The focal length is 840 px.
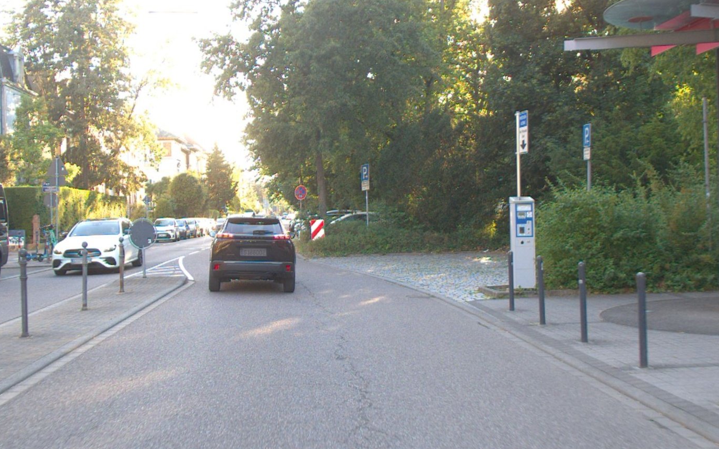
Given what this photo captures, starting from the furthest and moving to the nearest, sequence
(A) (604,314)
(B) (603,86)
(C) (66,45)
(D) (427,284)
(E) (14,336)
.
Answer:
(C) (66,45) > (B) (603,86) > (D) (427,284) > (A) (604,314) > (E) (14,336)

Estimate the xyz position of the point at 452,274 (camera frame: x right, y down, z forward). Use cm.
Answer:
(239, 121, 2182)

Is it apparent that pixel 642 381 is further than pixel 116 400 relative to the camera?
Yes

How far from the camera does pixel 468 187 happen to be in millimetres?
34108

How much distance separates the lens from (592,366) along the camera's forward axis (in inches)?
348

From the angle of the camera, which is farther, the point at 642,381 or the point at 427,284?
the point at 427,284

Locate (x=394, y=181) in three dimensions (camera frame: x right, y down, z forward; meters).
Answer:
(1.34, -1.58, 32.41)

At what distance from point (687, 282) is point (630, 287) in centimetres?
99

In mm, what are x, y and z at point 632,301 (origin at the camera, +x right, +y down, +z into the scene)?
(4481, 1204, 14131)

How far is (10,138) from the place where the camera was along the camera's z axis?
52730 mm

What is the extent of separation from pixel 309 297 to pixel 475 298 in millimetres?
3136

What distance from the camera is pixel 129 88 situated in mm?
62138

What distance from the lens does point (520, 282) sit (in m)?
16.0

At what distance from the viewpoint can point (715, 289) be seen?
15.4m

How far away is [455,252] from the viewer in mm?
31721

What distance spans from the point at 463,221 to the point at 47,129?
3286cm

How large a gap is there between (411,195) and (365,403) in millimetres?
26900

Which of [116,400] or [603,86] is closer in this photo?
[116,400]

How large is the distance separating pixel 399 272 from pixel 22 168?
38527 mm

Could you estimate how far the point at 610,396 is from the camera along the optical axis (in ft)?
24.6

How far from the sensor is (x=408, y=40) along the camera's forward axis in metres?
33.7

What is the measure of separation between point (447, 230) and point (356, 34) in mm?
8196

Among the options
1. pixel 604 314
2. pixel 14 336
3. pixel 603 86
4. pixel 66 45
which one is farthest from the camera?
pixel 66 45
